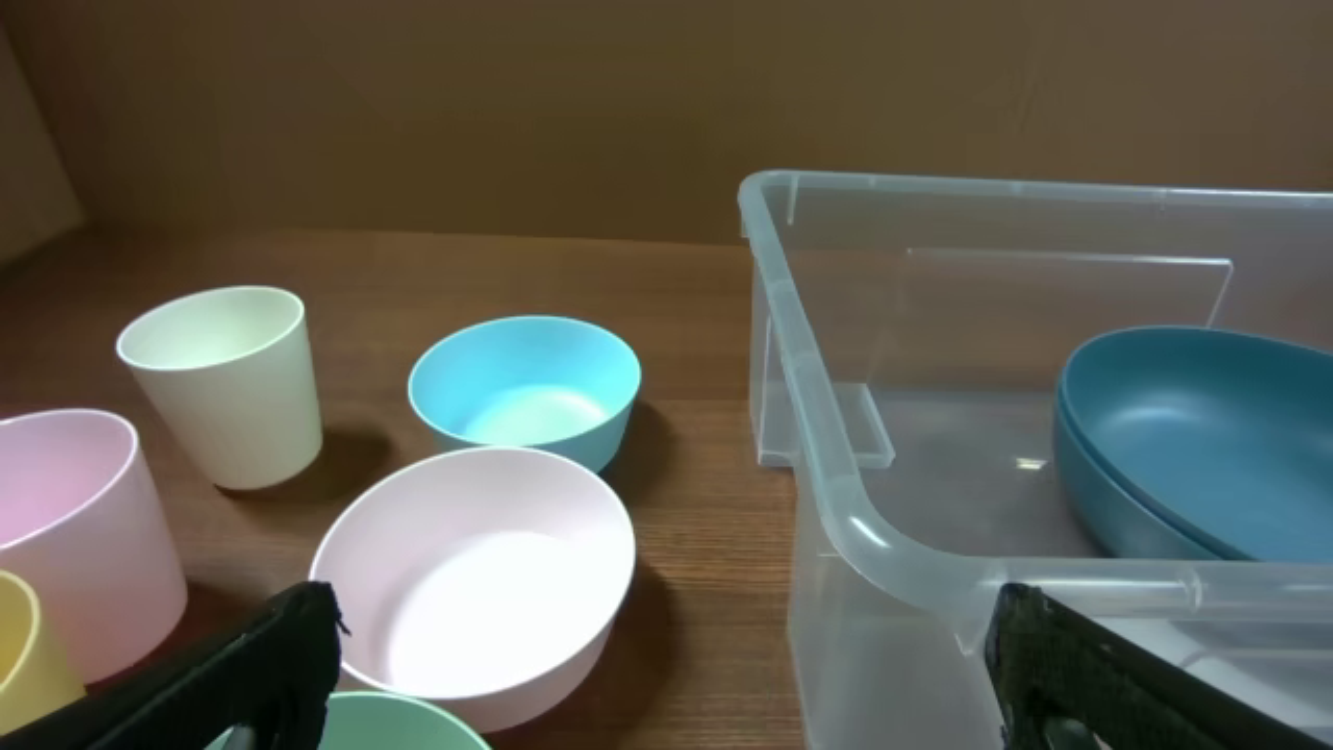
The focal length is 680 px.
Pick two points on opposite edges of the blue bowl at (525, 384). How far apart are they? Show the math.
Actual size ≈ 12.0 cm
Opposite edges: (412, 370), (631, 401)
Apparent size = sqrt((631 - 412)^2 + (401 - 370)^2) = 221 px
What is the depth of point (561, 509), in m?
0.308
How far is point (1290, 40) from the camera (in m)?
0.511
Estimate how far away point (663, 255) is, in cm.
59.5
